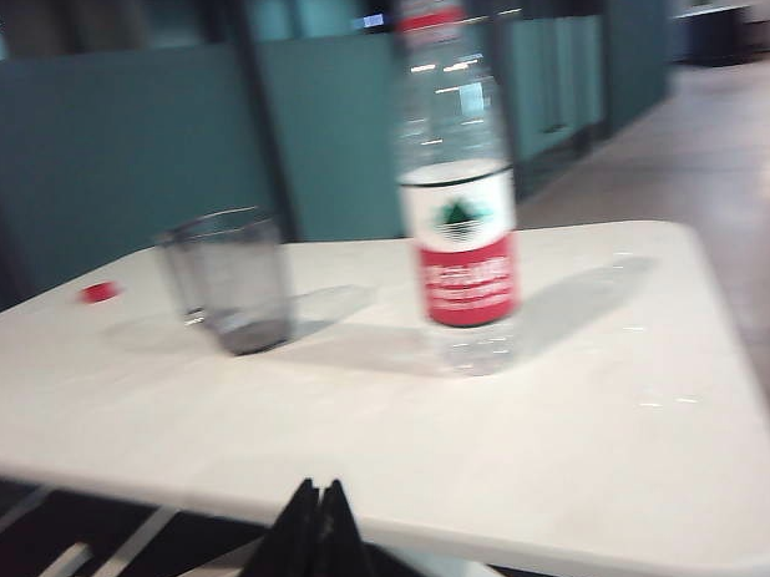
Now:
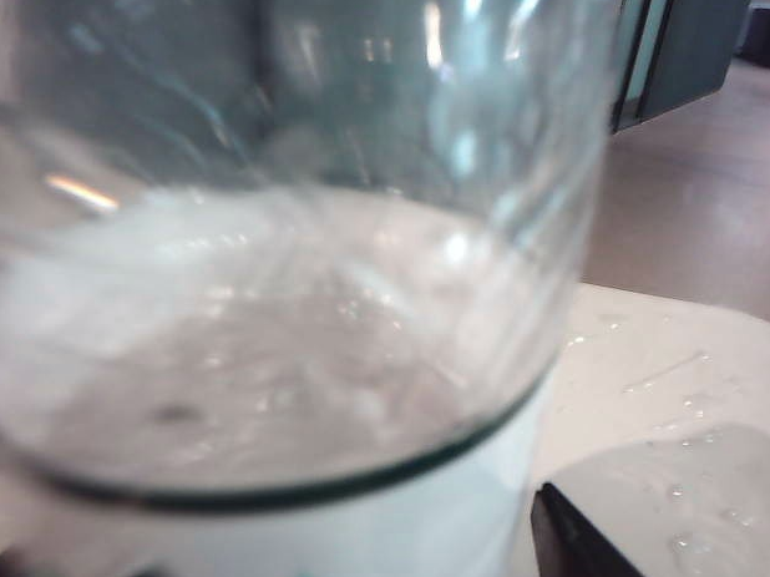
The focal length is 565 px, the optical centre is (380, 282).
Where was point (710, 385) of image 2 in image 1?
[621, 248]
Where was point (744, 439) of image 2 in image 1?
[635, 260]
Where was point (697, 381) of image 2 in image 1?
[614, 248]
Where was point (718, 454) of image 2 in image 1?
[622, 267]
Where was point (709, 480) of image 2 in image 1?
[617, 274]
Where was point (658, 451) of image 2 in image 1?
[594, 272]
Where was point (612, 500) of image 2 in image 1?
[573, 287]
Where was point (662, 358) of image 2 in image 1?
[596, 244]
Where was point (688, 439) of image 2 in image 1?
[608, 265]
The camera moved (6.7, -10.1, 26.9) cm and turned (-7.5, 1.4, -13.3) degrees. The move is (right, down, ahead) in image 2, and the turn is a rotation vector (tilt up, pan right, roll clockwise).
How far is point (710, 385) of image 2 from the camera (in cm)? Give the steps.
Match in image 1: (621, 248)
Lens distortion: small
Without the rotation = (621, 248) rotated by (7.5, -1.4, 13.3) degrees = (617, 229)
Disparity in y = 229 - 385 = -156 px
Pixels from centre = 229 - 282 = -53 px
Depth = (focal length * move down - pixels from centre * move ahead) / disparity = (565 * (-10.1) - (-53) * 26.9) / (-156) = (-5706.5 - (-1425.7)) / (-156) = -4280.8 / (-156) = 27.4 cm
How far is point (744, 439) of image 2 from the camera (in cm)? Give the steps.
Match in image 1: (635, 260)
Lens distortion: small
Without the rotation = (635, 260) rotated by (7.5, -1.4, 13.3) degrees = (627, 244)
Disparity in y = 244 - 439 = -195 px
Pixels from centre = 244 - 282 = -38 px
Depth = (focal length * move down - pixels from centre * move ahead) / disparity = (565 * (-10.1) - (-38) * 26.9) / (-195) = (-5706.5 - (-1022.2)) / (-195) = -4684.3 / (-195) = 24.0 cm
